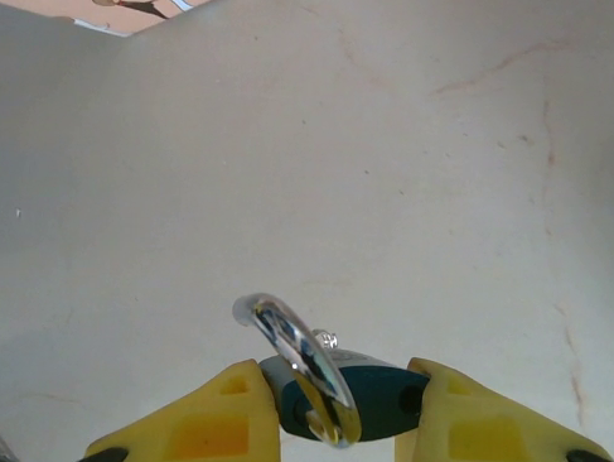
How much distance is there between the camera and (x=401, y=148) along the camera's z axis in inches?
7.00

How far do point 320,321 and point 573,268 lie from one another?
97mm

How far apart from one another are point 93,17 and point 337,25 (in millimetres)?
111

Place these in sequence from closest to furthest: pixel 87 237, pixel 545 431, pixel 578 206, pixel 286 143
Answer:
pixel 545 431
pixel 578 206
pixel 286 143
pixel 87 237

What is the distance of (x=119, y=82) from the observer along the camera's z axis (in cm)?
25.6

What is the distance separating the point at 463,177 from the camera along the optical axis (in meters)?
0.167

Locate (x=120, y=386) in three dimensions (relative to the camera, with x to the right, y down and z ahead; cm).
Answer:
(-10.1, 8.4, 27.7)

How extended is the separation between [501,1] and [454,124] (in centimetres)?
4.1

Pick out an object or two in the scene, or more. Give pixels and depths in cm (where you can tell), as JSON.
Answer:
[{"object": "key", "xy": [327, 342]}, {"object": "table", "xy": [443, 167], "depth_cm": 17.0}, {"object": "padlock", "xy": [373, 402], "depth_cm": 8.2}]

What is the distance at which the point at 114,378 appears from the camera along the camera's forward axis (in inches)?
11.03

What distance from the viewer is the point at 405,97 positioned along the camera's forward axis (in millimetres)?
175

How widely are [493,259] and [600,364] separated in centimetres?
4.5

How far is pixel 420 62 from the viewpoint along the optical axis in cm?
17.1

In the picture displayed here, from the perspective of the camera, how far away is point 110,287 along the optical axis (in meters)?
0.275

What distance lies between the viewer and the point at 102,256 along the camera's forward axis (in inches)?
10.86

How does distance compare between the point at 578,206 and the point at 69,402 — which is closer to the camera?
the point at 578,206

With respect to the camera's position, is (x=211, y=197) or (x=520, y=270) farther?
(x=211, y=197)

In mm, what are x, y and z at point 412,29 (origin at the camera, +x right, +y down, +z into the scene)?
(38, -71, 171)
